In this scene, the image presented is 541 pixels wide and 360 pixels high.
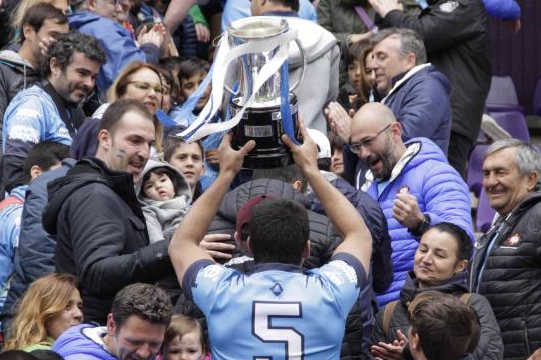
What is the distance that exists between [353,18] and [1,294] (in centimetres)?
589

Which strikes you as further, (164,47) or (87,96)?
(164,47)

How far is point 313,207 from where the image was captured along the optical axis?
12.3m

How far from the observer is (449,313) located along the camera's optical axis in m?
11.1

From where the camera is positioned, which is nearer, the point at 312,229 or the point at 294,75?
the point at 312,229

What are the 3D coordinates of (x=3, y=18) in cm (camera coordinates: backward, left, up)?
(-1897, 179, 108)

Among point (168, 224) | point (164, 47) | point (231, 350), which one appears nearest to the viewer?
point (231, 350)

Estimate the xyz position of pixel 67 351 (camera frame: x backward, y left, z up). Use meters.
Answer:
(-10.81, 0.77, -0.66)

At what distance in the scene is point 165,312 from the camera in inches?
416

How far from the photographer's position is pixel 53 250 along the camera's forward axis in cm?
1333

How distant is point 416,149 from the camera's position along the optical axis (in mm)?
14241

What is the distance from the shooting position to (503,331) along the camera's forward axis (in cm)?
1296

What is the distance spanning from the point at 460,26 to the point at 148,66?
9.86ft

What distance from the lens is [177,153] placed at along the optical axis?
14997 millimetres

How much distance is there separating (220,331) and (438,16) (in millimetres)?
8058

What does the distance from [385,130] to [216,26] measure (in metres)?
8.30

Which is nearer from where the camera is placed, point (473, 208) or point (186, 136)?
point (186, 136)

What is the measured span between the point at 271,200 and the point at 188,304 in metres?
1.45

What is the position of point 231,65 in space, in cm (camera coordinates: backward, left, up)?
(-1153, 16, 47)

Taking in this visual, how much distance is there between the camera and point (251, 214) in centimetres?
1053

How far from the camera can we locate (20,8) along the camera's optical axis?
17755 millimetres

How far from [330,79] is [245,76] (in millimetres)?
5166

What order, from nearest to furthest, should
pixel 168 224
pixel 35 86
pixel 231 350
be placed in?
1. pixel 231 350
2. pixel 168 224
3. pixel 35 86
